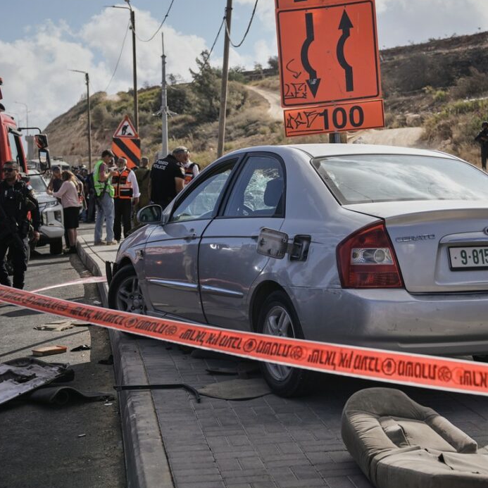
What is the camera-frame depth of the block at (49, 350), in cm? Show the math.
Edge pixels: (31, 352), (67, 348)
Actual span parallel to the image plane ≈ 31.6 cm
Span in pixels = √((67 - 31)² + (352 - 348)²) = 36 px
Focal length ≈ 1080 px
Distance = focal length · actual span / span in pixels = 1080 · 31.6 / 36 = 948.0 cm
